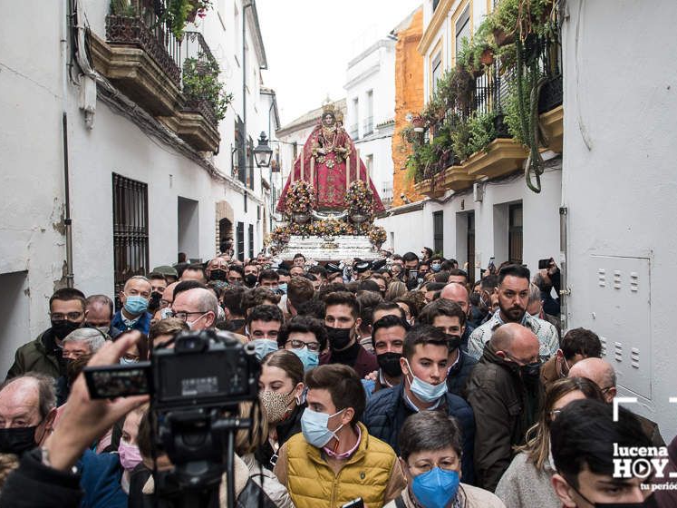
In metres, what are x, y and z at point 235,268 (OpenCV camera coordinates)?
(-1.44, 0.21, 9.46)

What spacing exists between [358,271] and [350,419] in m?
7.77

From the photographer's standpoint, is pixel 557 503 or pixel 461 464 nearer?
pixel 557 503

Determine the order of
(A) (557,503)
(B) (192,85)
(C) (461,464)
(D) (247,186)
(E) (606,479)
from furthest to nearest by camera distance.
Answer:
(D) (247,186)
(B) (192,85)
(C) (461,464)
(A) (557,503)
(E) (606,479)

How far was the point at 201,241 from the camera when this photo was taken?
1403cm

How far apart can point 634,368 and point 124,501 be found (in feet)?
12.6

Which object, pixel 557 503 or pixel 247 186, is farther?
pixel 247 186

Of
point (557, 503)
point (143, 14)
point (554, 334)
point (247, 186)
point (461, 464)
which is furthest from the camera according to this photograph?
point (247, 186)

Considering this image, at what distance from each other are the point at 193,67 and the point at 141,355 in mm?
9136

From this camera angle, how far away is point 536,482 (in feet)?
8.44

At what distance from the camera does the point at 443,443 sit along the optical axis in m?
2.57

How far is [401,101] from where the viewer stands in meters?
26.3

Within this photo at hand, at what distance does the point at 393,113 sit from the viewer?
31.5m

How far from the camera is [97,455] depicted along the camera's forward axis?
271cm

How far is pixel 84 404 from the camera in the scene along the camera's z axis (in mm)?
1428

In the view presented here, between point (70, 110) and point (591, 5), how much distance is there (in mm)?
4880

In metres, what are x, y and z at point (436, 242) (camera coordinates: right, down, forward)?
(2.85, -0.33, 19.81)

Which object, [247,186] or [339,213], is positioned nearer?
[339,213]

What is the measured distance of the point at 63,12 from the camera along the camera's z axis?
6385 millimetres

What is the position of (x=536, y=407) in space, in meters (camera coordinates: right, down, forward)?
(1.04, 0.80, 3.56)

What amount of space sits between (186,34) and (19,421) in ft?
31.1

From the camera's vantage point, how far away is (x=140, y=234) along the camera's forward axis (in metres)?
9.42

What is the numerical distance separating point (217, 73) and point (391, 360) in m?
8.56
